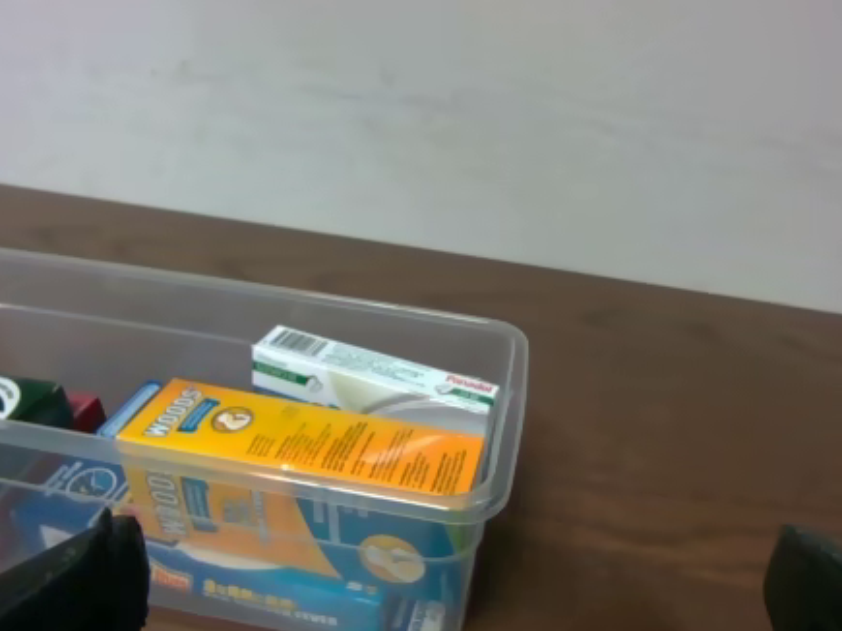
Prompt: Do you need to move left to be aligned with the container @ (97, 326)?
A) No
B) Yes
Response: B) Yes

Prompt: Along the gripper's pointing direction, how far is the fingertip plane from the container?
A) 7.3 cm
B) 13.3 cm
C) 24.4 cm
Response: C) 24.4 cm

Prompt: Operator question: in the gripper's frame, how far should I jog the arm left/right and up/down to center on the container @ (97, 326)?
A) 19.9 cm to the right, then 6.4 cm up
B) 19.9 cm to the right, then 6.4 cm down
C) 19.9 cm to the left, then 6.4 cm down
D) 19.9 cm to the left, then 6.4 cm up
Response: C) 19.9 cm to the left, then 6.4 cm down

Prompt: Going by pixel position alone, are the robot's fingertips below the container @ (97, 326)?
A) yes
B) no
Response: A) yes

